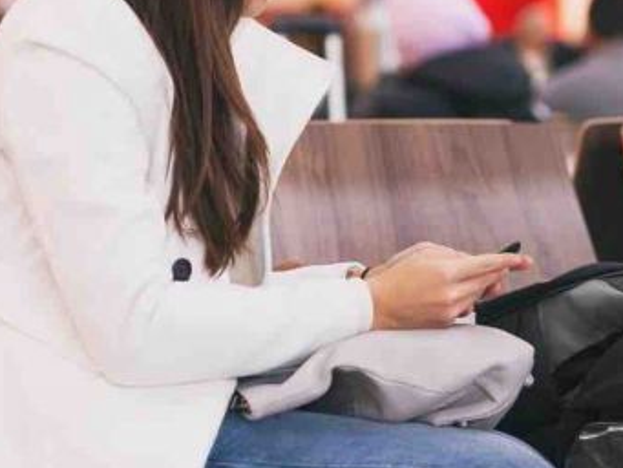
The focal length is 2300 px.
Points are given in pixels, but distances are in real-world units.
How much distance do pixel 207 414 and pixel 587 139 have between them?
5.27 ft

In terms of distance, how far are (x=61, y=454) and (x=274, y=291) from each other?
0.85ft

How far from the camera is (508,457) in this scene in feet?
7.67

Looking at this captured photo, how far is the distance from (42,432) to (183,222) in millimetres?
263

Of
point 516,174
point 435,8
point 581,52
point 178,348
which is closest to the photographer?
point 178,348

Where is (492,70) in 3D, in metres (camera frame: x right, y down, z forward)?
(0.46, -0.41, 5.81)

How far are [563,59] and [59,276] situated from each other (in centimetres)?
1079

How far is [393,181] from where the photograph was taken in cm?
339

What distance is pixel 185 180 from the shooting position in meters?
2.33

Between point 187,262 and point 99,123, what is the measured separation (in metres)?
0.19

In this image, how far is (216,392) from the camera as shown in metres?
2.29

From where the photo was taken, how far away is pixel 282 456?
230cm

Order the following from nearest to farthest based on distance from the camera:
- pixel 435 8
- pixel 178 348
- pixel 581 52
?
pixel 178 348 → pixel 435 8 → pixel 581 52

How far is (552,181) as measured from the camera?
11.6ft

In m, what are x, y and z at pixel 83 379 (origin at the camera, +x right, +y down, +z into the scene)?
(-0.22, 0.14, 2.26)

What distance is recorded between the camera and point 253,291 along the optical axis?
227cm

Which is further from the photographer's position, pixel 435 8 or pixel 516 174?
pixel 435 8

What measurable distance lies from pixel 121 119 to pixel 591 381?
0.66 metres

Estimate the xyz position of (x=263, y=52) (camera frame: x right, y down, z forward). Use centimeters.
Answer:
(-5, -20, 250)

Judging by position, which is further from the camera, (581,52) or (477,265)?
(581,52)

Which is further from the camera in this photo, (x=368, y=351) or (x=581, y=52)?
(x=581, y=52)

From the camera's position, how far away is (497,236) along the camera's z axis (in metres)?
3.43

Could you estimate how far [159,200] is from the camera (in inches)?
91.5
